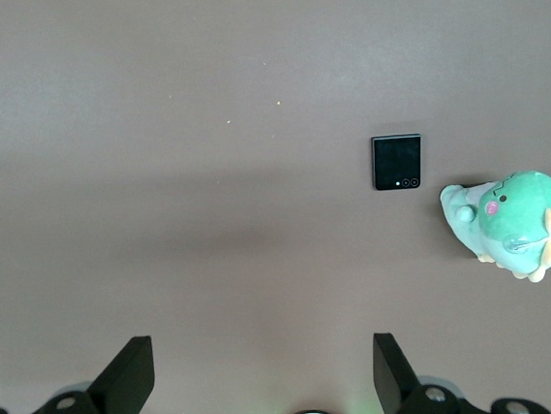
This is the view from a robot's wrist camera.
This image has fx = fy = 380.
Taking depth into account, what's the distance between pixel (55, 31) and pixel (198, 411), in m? That's roughly 0.705m.
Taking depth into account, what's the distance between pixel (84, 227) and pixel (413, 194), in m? That's roughly 0.553m.
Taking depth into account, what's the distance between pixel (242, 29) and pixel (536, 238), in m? That's roughly 0.477m.
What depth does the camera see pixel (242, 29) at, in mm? 553mm, roughly.
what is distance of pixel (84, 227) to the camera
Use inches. Somewhere near 25.6in.
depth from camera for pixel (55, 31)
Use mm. Around 576mm.
